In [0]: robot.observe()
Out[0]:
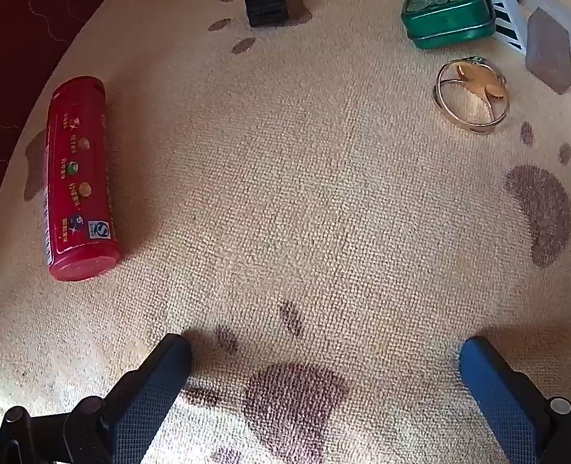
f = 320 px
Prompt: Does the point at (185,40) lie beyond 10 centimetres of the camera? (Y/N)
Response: Y

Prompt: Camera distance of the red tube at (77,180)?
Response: 10.8 centimetres

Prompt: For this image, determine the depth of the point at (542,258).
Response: 10.4 centimetres

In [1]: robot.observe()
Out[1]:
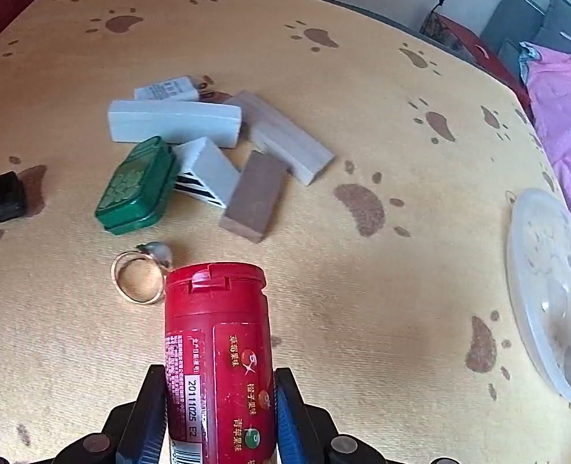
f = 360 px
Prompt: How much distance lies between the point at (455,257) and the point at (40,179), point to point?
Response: 32.2 centimetres

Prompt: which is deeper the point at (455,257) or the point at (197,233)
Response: the point at (455,257)

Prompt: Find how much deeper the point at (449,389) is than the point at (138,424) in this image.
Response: 14.7 centimetres

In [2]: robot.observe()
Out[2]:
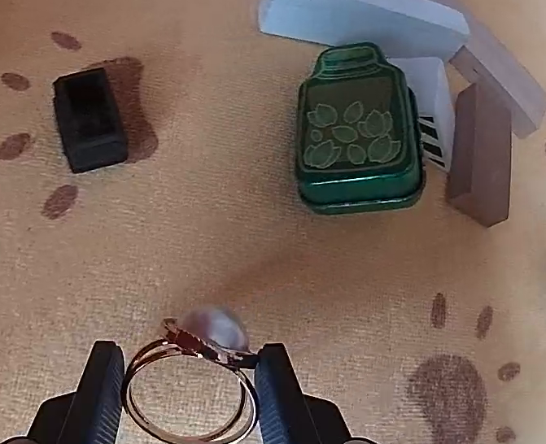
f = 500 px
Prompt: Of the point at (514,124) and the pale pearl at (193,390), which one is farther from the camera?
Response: the point at (514,124)

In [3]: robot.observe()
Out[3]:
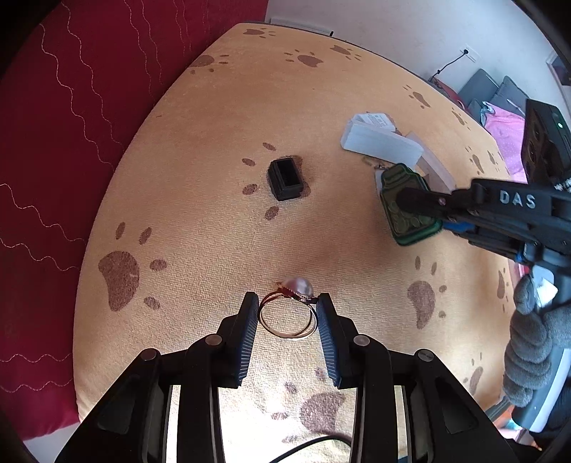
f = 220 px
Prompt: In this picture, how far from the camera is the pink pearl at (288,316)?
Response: 14.8 centimetres

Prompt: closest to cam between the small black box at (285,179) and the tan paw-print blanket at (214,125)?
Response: the small black box

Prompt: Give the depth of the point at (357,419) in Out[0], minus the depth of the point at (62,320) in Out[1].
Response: -6.7 centimetres

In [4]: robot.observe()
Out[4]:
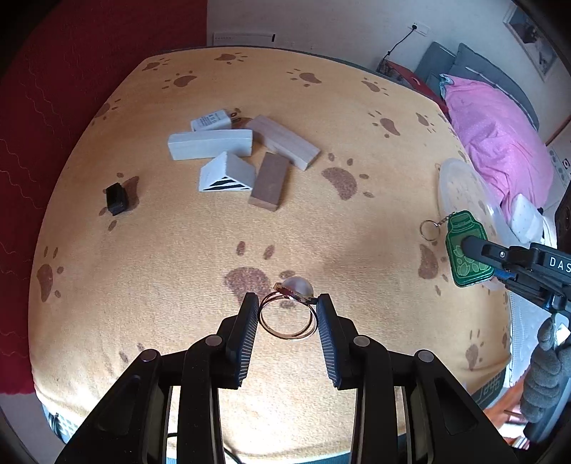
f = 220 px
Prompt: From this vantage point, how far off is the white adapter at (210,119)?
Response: 21.6 centimetres

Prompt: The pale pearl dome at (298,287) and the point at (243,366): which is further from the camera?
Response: the pale pearl dome at (298,287)

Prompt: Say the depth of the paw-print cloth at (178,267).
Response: 18.0 centimetres

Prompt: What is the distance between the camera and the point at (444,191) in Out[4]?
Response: 23.6 centimetres

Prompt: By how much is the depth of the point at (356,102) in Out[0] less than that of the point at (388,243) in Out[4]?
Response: 10.0 centimetres

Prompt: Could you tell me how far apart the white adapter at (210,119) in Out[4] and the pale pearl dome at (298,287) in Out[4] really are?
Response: 21.5 centimetres

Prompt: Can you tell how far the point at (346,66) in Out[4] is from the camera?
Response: 37.0 centimetres

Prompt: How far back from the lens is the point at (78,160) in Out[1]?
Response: 21.9 centimetres

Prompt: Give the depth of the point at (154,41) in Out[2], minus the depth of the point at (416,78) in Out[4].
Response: -82.1 centimetres

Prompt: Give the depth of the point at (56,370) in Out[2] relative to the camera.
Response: 13.5 centimetres

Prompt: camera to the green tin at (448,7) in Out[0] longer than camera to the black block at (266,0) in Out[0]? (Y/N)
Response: N

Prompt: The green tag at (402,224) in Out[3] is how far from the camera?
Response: 14.7 centimetres

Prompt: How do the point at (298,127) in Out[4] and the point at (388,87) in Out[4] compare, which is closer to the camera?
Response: the point at (298,127) in Out[4]

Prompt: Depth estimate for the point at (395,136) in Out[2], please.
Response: 15.6 centimetres

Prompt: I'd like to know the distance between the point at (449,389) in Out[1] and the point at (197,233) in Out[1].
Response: 20.6 centimetres

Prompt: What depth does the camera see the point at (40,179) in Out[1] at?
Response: 20.4 centimetres

